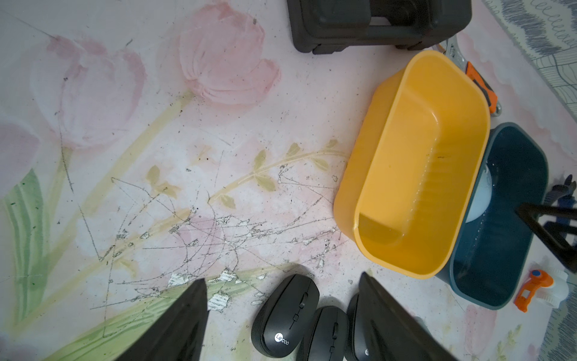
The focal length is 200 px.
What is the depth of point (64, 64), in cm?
18.7
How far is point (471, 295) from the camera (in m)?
0.287
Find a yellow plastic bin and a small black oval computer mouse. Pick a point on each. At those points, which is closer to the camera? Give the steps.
Yellow plastic bin: at (401, 201), depth ≈ 31.2 cm
Small black oval computer mouse: at (357, 341), depth ≈ 27.3 cm
Comparison: 27.3 < 31.2
Closer: small black oval computer mouse
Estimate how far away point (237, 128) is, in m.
0.237
